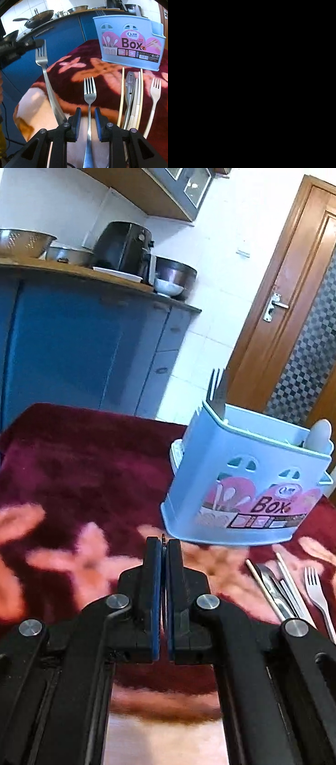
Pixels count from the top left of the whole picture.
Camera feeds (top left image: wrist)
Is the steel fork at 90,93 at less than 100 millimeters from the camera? Nope
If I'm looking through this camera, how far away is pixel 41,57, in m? It's 0.138 meters away.
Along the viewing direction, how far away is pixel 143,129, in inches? About 3.0 inches from the camera.
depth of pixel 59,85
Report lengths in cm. Pixel 59,85 sits about 19.1 centimeters away.
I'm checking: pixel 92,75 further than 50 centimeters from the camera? Nope
